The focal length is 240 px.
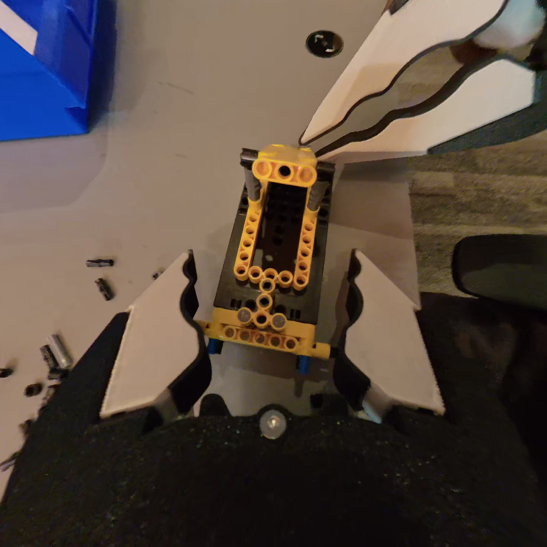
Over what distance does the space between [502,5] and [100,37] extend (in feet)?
0.997

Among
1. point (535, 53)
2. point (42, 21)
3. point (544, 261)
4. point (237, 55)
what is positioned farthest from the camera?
point (544, 261)

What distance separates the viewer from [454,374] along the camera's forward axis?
0.218 ft

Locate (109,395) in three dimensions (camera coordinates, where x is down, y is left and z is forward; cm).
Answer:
(3.1, 4.2, 6.1)

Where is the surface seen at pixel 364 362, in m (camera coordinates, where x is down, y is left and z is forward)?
(0.026, -0.027, 0.069)

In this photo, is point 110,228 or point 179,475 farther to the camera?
point 110,228

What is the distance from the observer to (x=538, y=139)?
107.0 centimetres

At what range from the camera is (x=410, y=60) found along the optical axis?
10.6 cm

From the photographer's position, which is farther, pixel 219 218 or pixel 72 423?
pixel 219 218

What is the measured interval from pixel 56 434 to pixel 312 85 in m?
0.264

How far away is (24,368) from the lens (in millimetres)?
151

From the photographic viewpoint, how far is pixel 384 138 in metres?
0.128

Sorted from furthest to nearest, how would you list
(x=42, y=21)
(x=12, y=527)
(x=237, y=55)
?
(x=237, y=55) > (x=42, y=21) > (x=12, y=527)

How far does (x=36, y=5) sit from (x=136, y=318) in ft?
1.167

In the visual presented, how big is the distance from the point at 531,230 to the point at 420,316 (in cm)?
133.8

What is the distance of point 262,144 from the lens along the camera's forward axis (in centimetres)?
19.1

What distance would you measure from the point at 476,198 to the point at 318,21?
3.685ft

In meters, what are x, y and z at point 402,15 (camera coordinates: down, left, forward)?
(-0.107, -0.053, 0.098)

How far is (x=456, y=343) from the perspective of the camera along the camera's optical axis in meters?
0.269

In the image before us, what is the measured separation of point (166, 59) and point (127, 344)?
0.261 metres

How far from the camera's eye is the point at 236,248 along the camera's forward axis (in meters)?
0.132

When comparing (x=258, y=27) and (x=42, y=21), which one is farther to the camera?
(x=258, y=27)

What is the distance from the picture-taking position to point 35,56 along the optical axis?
14.5cm
